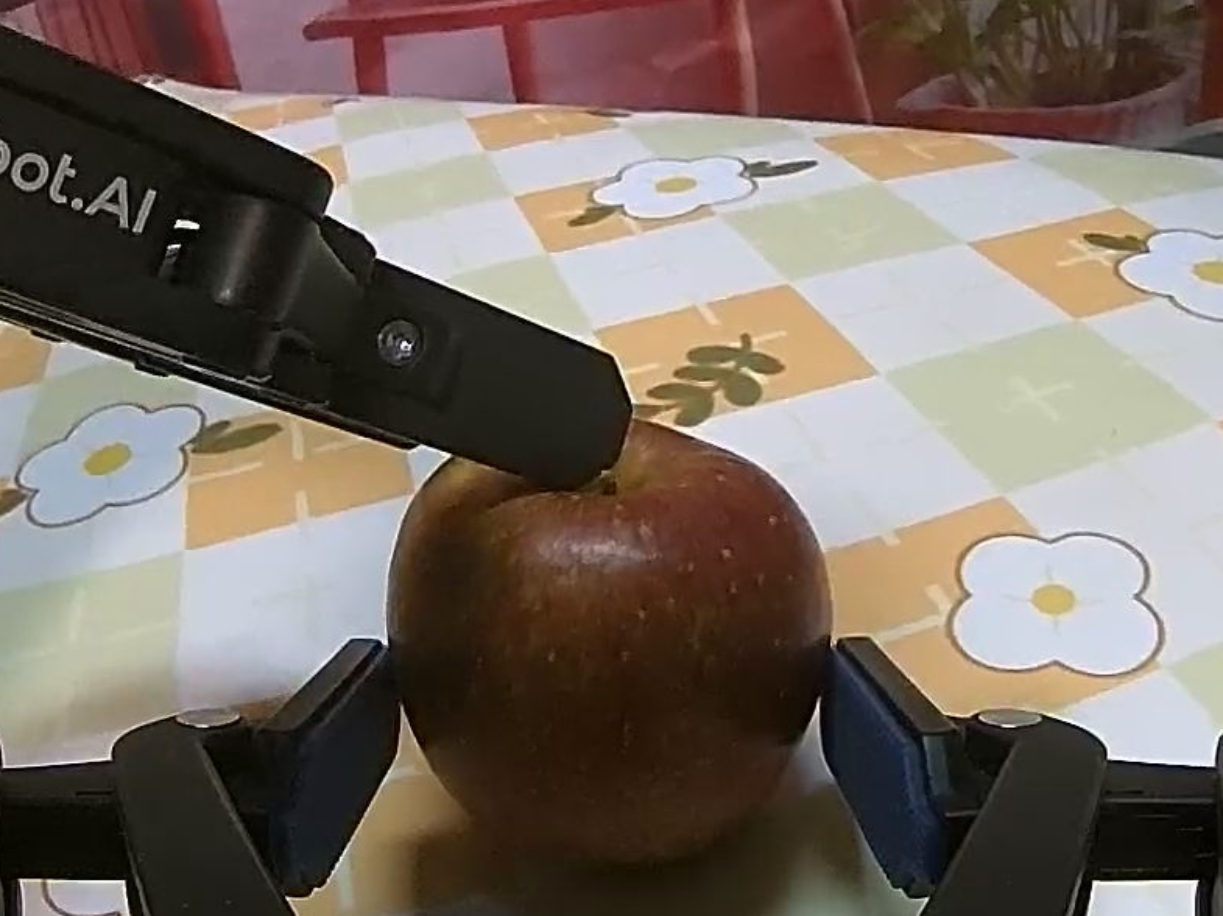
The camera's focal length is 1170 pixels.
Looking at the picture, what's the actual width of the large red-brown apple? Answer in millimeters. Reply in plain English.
roughly 51 mm
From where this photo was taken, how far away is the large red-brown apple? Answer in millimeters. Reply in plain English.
119 mm.
